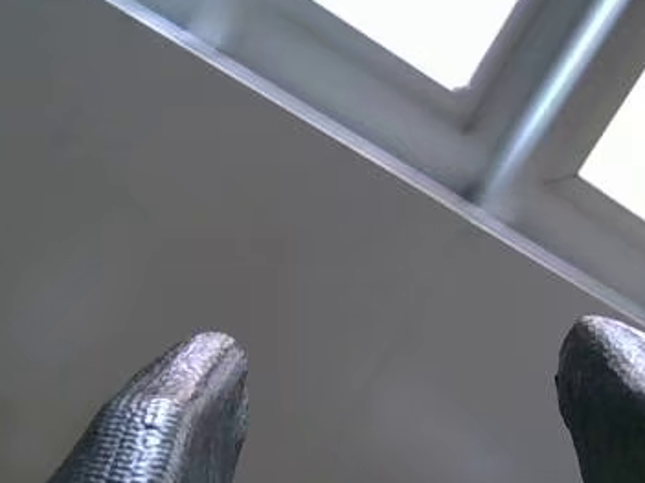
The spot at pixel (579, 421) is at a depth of 3.7 in.
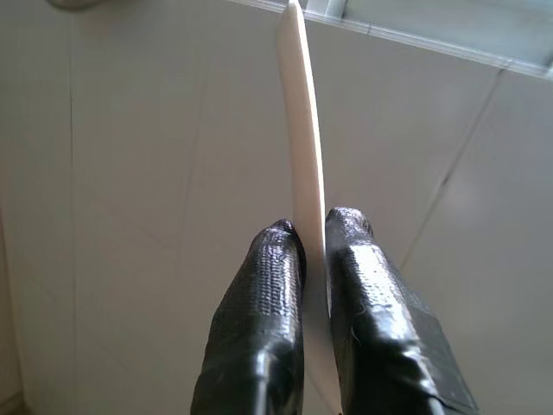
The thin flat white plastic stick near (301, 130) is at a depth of 3.6 in.
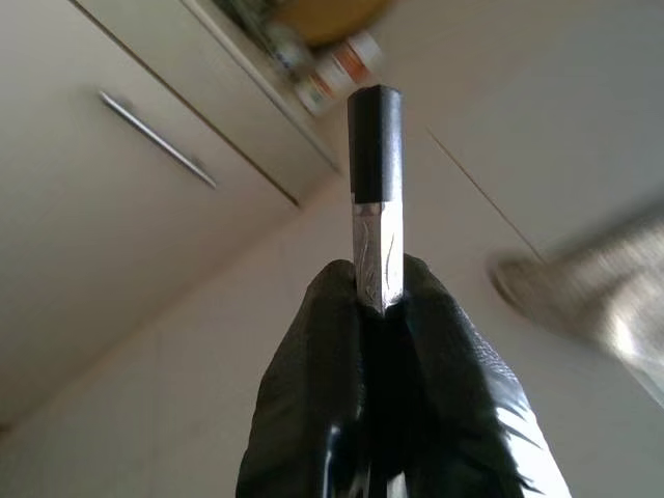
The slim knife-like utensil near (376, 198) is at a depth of 2.8 in.
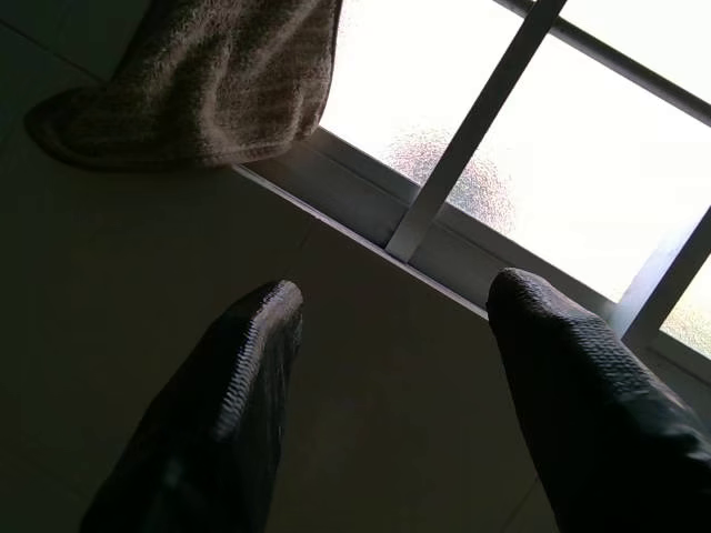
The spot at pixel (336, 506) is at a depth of 11.0 in.
